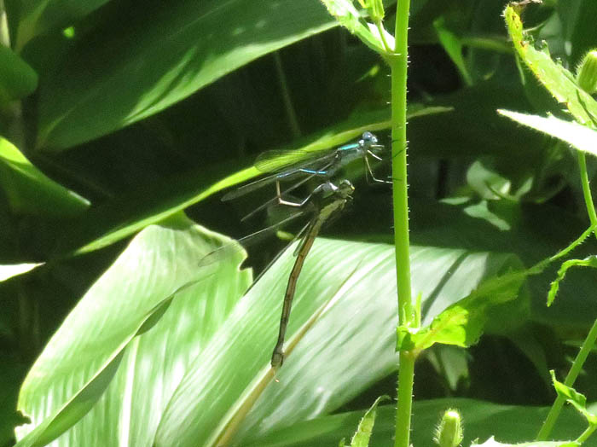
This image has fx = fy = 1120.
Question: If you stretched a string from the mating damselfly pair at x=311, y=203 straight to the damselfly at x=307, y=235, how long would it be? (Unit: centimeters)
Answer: 0.8 cm

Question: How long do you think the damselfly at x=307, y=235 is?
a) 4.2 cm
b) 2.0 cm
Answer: a) 4.2 cm

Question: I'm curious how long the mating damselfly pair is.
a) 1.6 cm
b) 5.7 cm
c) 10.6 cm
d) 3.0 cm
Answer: b) 5.7 cm

